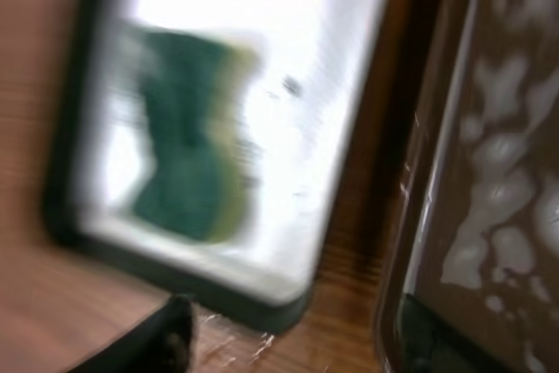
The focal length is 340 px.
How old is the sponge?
I can't tell its age from a photo.
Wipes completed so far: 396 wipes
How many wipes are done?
396 wipes
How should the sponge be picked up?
Pinch it gently by its sides.
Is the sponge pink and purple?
No, it's green and yellow.
How far is it from the fingertips to the tray near (548,123), in cm? Digits only.
14.9
